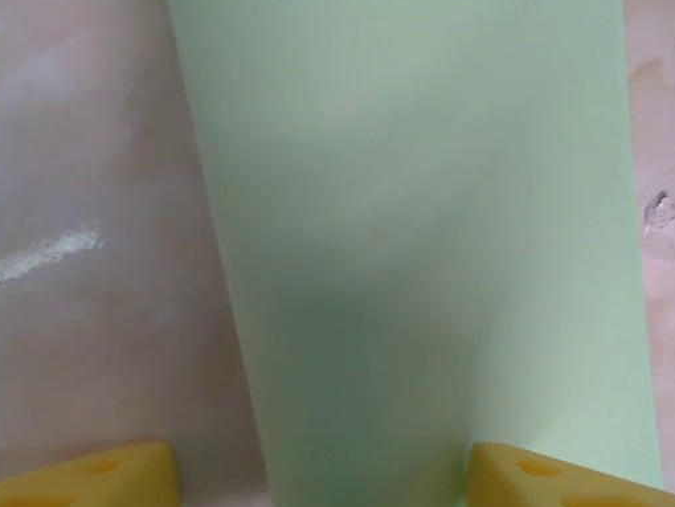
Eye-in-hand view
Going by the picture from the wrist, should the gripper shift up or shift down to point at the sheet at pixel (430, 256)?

I'd say up.

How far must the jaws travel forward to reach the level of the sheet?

About 2.0 cm.

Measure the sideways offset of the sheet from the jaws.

Looks like 2.0 cm right.

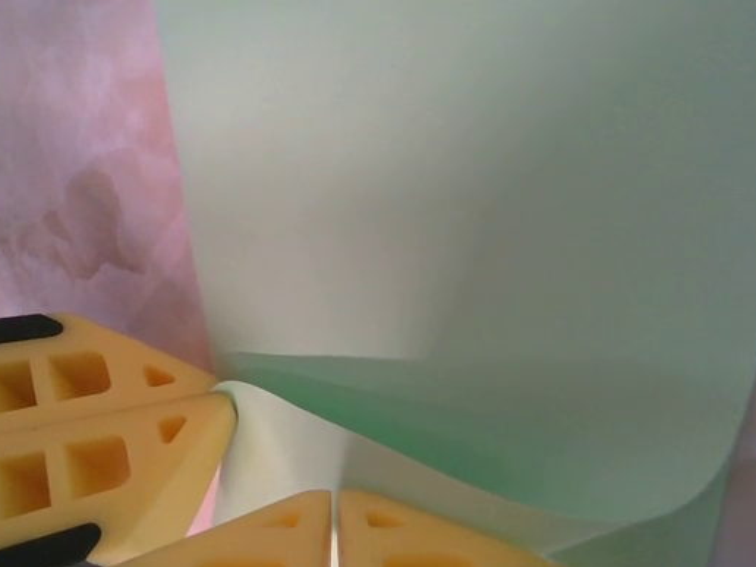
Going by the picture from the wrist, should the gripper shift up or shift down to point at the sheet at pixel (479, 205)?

I'd say up.

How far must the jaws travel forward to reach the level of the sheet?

About 1.0 cm.

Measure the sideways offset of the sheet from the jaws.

Looks like 2.0 cm right.

